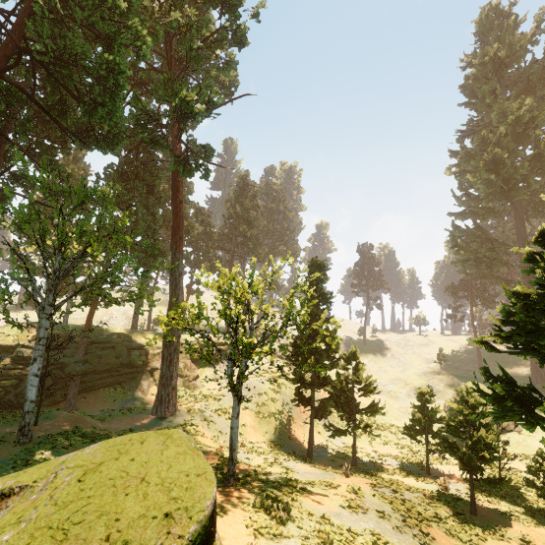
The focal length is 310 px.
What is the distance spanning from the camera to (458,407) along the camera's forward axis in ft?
37.9

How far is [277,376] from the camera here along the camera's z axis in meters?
31.7

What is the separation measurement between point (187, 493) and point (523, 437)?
3897cm

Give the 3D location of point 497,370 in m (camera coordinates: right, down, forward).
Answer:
(38.33, 16.92, 54.72)

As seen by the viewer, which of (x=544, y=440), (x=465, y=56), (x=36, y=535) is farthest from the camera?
(x=465, y=56)

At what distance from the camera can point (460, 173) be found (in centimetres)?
5399

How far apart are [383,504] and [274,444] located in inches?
455

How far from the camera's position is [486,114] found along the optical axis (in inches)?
2198

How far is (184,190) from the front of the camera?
4998 cm

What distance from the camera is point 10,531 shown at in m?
4.53

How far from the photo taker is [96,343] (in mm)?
32161

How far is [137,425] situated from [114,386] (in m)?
9.78

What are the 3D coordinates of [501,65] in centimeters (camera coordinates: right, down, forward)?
(3768, -3409, 5547)

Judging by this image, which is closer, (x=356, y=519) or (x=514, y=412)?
(x=514, y=412)

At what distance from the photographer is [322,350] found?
80.7 ft

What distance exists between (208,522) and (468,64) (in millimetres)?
81810

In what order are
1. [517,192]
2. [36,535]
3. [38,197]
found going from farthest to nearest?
[517,192], [38,197], [36,535]

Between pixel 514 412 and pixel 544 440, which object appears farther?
pixel 544 440

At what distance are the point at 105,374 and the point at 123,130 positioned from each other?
23.3 metres

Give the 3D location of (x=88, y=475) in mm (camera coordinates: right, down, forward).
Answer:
(-3597, 3958, 5793)

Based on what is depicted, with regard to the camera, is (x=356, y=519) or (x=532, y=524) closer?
(x=356, y=519)

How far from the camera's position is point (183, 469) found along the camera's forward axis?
5.69m

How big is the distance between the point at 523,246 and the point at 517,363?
21030mm
